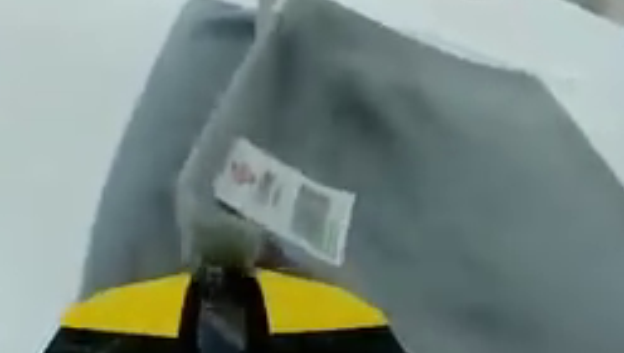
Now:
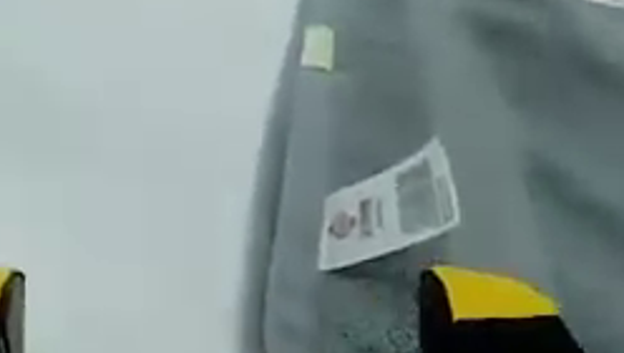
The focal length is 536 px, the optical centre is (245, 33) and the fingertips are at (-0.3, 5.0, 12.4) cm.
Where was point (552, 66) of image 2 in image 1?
[400, 108]
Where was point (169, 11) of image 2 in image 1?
[48, 43]
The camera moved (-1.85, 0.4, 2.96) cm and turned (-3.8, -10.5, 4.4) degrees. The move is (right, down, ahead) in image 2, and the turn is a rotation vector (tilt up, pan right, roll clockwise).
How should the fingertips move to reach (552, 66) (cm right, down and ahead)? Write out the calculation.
Match in image 1: (400, 108)
Lens distortion: too large to triangulate
Estimated depth ≈ 29.5 cm
Right of the camera ≈ 19.2 cm
Down from the camera ≈ 2.1 cm
From the fingertips = (right, down, depth) − fingertips = (19.2, 2.1, 29.5) − (-0.3, 5.0, 12.4) = (19.5, -2.9, 17.1) cm
Would closing now pinch that exact spot? no
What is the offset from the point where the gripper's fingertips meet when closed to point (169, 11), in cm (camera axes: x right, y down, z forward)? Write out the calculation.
Match in image 1: (48, 43)
Lens distortion: too large to triangulate
Estimated depth ≈ 29.4 cm
Right of the camera = (x − centre x) × depth / focal length = (169 − 245) × 29.4 / 536 = -4.2 cm
Down from the camera = (y − centre y) × depth / focal length = (11 − 33) × 29.4 / 536 = -1.2 cm
From the fingertips = (right, down, depth) − fingertips = (-4.2, -1.2, 29.4) − (-0.3, 5.0, 12.4) = (-3.9, -6.2, 17.0) cm
Would closing now pinch that exact spot? no
